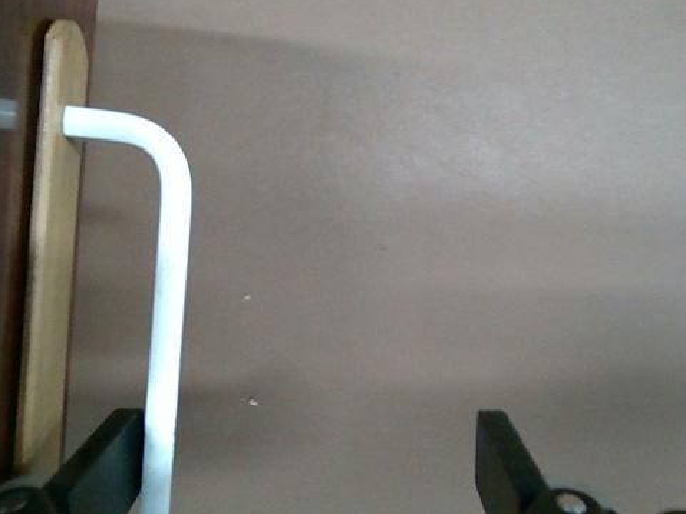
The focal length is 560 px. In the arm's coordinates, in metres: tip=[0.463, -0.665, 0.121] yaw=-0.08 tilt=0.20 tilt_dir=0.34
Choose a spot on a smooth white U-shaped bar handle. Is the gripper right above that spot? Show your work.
Smooth white U-shaped bar handle: at (82, 122)
Where the gripper would land: (282, 347)
Gap right in the image ~ -0.057 m
Gap up in the image ~ 0.090 m
Image right, in the arm's axes = (cos(yaw), sin(yaw)) = (cos(-0.08), sin(-0.08)) = (0.997, -0.080)
Image up, in the arm's axes = (-sin(yaw), cos(yaw)) = (0.080, 0.997)
Move = gap right * image right + gap up * image up = -0.057 * (0.997, -0.080) + 0.090 * (0.080, 0.997) = (-0.050, 0.094) m
Goal = tip + move = (0.463, -0.665) + (-0.050, 0.094) = (0.413, -0.571) m
Length of the move = sqrt((-0.050)**2 + 0.094**2) = 0.106 m
Lined up (within 0.02 m)? 0.106 >= 0.02, so no
